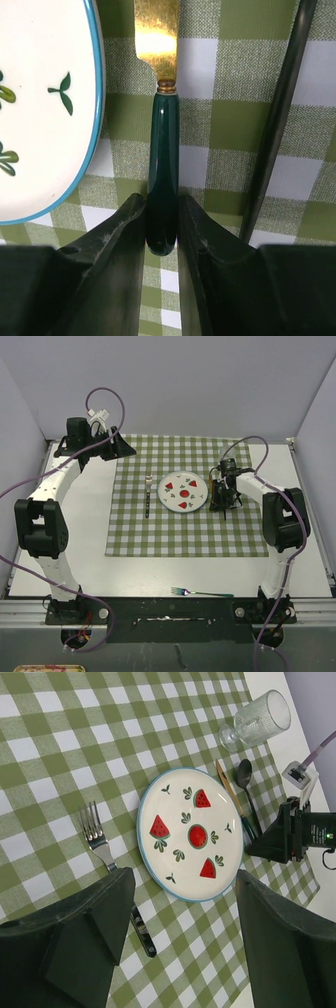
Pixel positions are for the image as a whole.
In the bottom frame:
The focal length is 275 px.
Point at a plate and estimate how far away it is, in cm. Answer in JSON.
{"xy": [189, 834], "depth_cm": 42.4}
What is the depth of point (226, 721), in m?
0.527
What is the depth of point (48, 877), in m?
0.299
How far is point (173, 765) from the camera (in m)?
0.431
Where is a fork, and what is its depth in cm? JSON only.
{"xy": [99, 840], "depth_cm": 33.8}
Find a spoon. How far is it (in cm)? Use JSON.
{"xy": [244, 777], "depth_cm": 52.3}
